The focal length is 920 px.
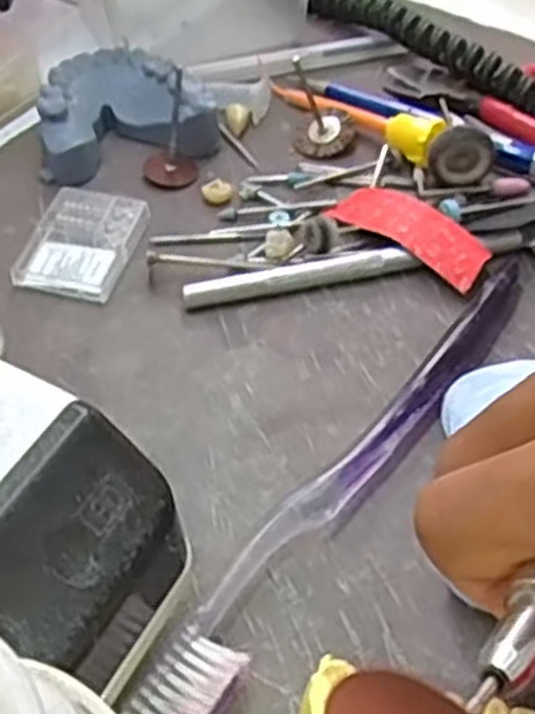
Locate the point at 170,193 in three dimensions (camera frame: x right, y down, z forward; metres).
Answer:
(-0.036, -0.060, 0.337)

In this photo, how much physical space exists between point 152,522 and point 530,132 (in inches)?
9.11

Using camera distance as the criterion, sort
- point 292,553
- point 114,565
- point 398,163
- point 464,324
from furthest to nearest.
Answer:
point 398,163 → point 464,324 → point 292,553 → point 114,565

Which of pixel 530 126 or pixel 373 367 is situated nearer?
pixel 373 367

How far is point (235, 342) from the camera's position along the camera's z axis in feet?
0.957

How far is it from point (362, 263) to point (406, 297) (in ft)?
0.060

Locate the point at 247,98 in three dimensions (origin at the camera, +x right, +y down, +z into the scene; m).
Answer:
(-0.008, -0.103, 0.362)

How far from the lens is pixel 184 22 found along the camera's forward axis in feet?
1.347

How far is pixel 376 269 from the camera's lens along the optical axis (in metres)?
0.305

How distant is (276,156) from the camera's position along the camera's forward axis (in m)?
0.351

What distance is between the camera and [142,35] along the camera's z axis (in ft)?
1.326

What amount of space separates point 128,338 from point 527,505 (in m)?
0.165

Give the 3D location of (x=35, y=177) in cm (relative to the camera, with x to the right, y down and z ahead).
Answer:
(-8.9, -6.8, 34.6)

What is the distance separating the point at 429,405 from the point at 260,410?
49 millimetres

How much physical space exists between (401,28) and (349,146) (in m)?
0.067

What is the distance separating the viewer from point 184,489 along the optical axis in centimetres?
25.8

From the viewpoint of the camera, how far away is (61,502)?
183 mm

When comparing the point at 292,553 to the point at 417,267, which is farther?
the point at 417,267

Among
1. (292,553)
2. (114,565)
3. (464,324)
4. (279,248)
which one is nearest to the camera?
(114,565)

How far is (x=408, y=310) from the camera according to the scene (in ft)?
0.985

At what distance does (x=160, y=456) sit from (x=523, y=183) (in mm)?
169

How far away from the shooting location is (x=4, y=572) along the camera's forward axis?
17.4cm
